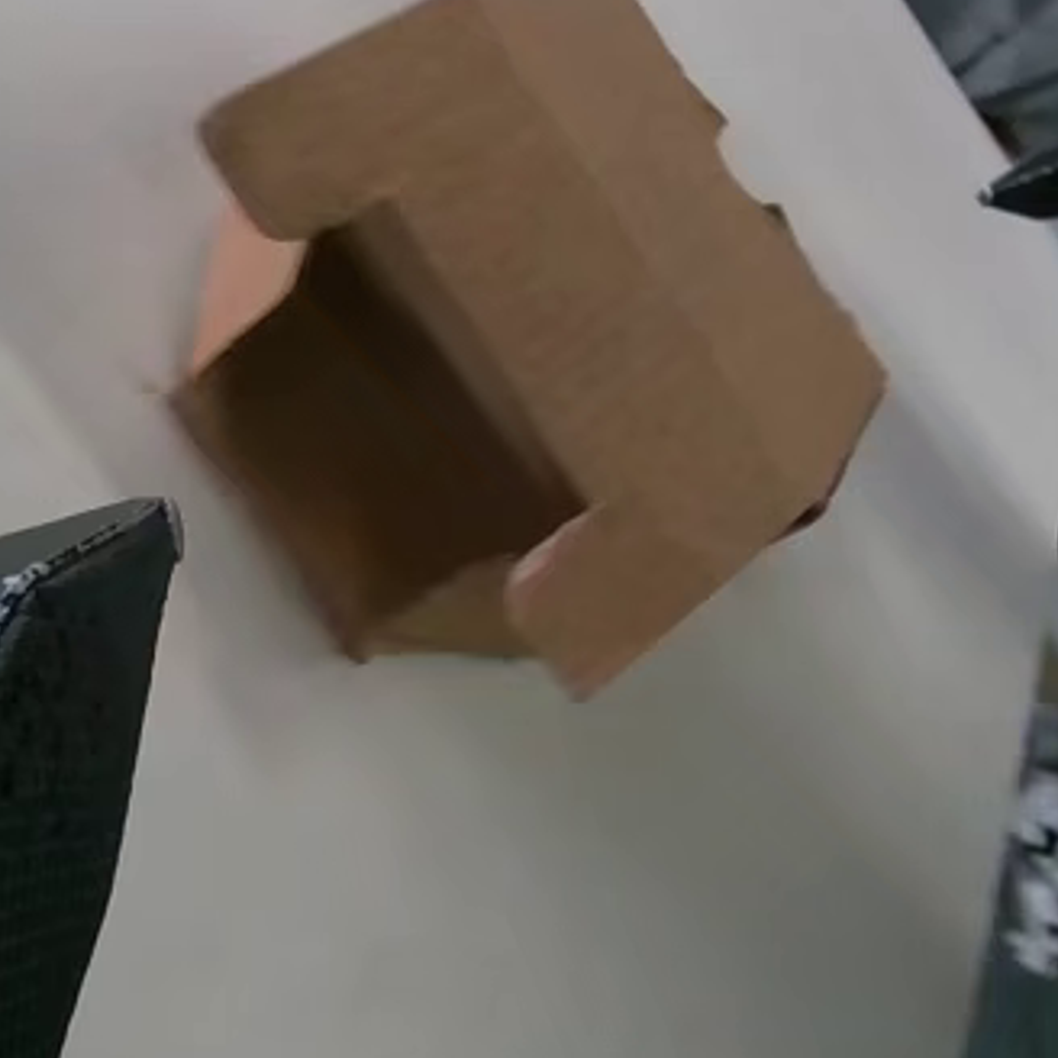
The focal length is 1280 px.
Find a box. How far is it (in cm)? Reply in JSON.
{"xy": [520, 372], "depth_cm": 18.3}
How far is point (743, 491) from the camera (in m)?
0.196
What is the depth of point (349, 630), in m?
0.200
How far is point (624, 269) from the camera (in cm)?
19.2
